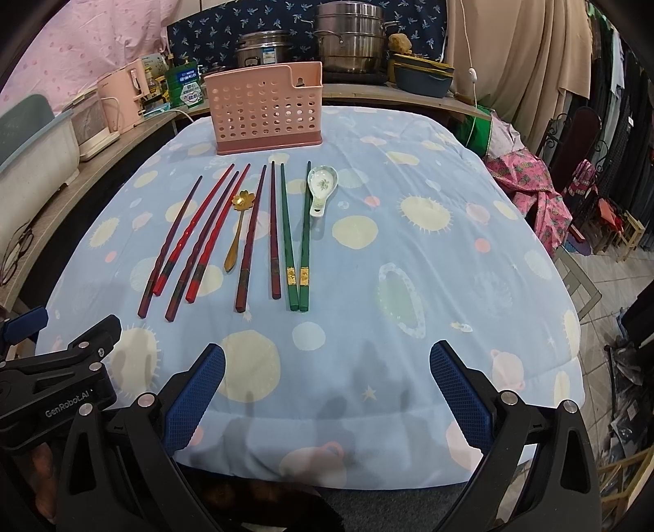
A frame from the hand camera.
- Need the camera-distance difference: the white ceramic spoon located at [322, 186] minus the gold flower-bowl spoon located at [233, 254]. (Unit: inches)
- 2.8 inches
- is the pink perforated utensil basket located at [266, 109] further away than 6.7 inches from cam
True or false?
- true
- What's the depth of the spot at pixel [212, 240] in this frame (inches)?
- 9.4 inches
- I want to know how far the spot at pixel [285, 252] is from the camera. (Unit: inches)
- 9.0 inches
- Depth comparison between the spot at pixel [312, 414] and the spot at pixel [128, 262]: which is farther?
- the spot at pixel [128, 262]
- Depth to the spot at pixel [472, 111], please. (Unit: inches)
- 24.9 inches
